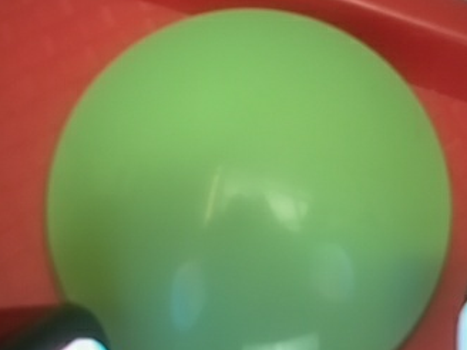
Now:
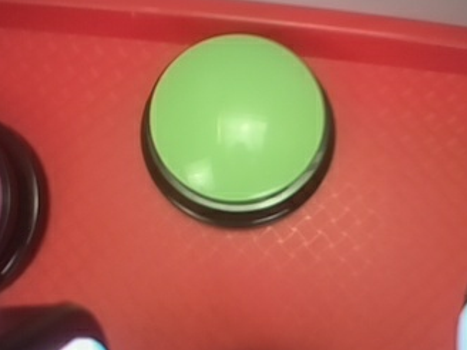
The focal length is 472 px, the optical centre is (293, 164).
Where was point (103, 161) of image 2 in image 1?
out of view
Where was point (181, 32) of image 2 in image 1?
out of view
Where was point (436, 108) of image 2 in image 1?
out of view
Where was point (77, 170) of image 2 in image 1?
out of view
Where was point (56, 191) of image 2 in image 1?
out of view
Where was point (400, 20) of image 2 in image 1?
out of view
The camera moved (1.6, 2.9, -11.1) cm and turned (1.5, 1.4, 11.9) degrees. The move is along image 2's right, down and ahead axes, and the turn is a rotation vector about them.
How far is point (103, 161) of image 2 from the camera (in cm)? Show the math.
Same point in image 1: out of view, so can't triangulate
Estimated depth ~ 22.3 cm
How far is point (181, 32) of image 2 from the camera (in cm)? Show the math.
Same point in image 1: out of view, so can't triangulate
Estimated depth ~ 23.3 cm
